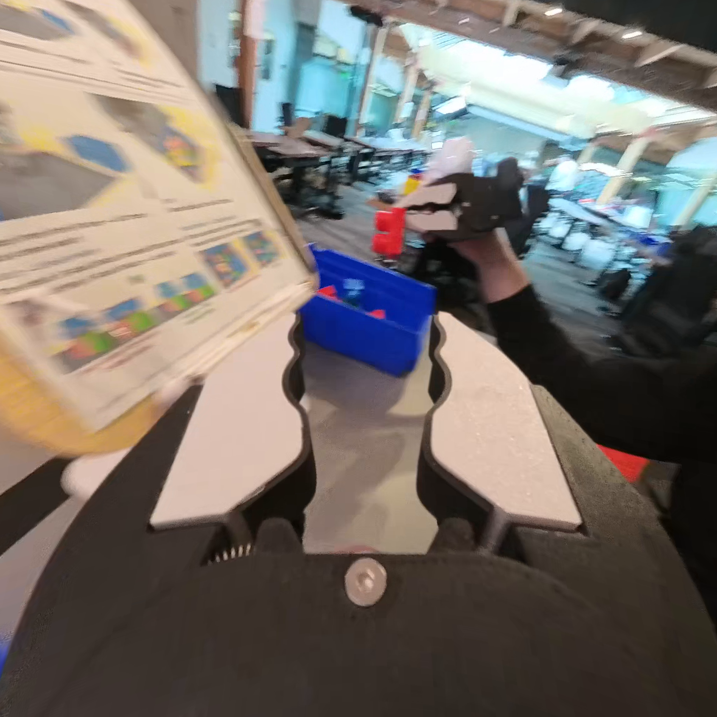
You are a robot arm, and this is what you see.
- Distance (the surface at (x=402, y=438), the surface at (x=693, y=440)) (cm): 34
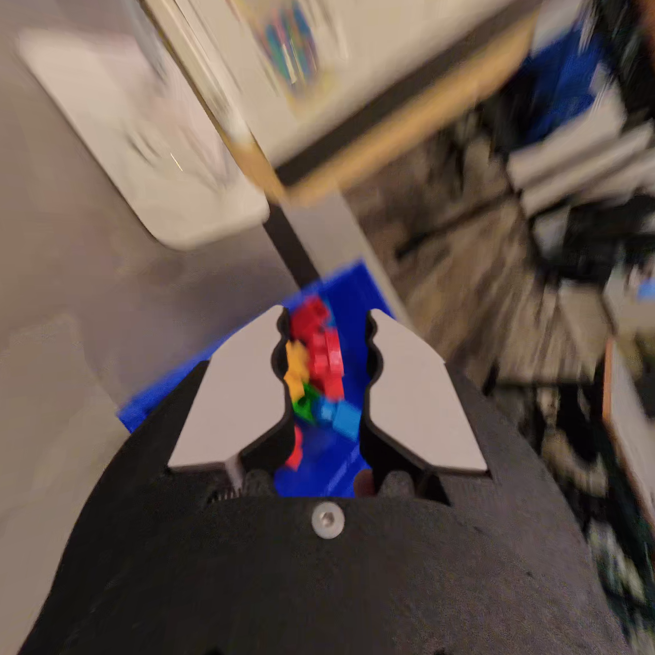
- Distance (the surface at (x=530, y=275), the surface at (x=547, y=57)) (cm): 221
